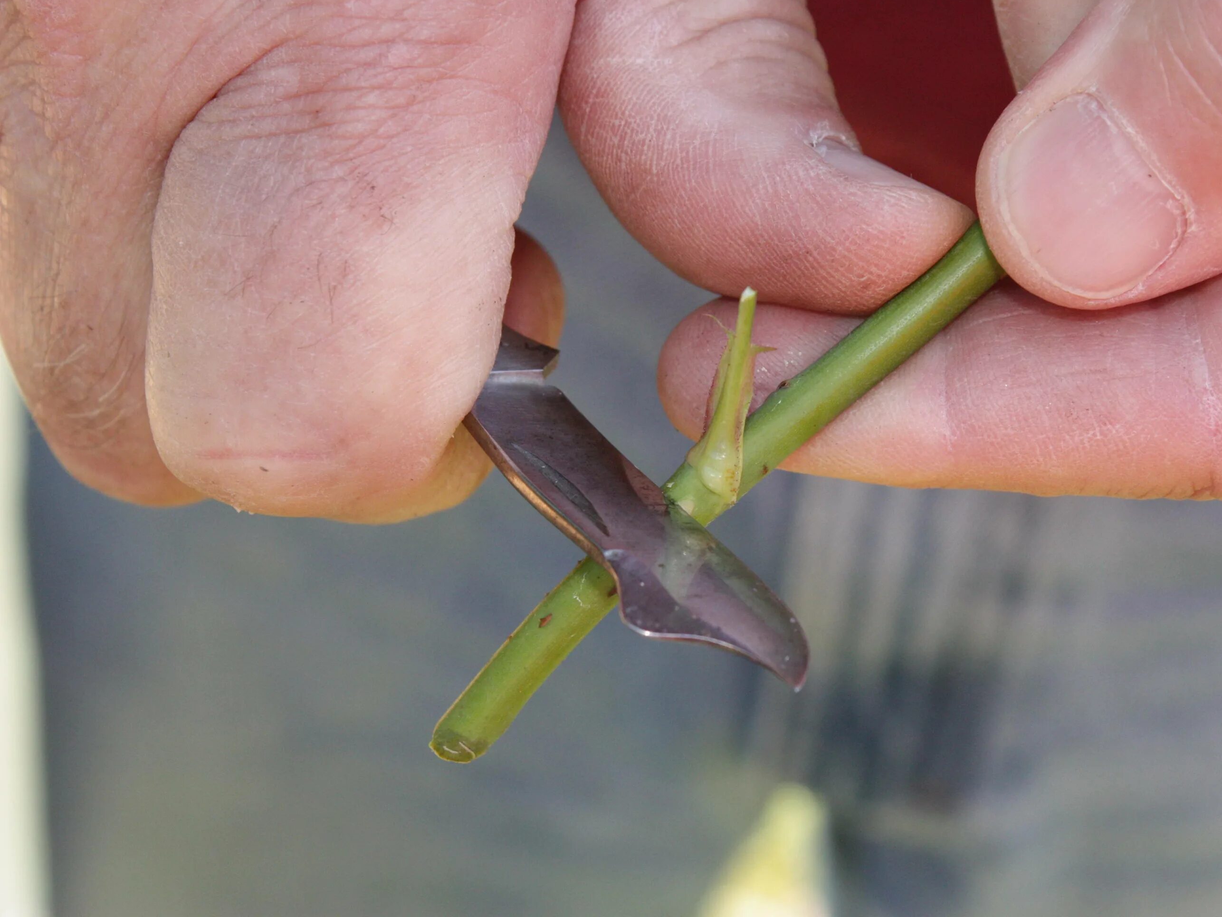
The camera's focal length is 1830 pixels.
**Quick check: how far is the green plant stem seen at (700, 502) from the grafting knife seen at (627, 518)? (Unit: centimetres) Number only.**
0.8

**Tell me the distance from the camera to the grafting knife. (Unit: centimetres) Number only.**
13.5

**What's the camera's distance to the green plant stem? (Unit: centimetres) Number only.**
14.1

